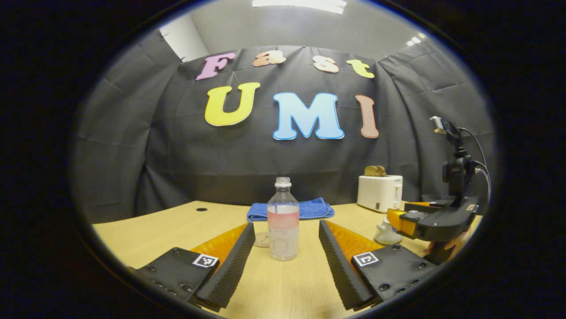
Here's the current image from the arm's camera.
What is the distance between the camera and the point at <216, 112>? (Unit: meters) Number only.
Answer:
0.727
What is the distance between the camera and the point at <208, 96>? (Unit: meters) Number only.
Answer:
0.745
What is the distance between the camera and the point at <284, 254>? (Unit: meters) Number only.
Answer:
0.241
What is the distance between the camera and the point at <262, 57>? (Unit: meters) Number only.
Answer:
0.790
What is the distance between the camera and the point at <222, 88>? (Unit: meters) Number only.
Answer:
0.749
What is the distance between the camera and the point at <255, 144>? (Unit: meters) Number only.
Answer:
0.713
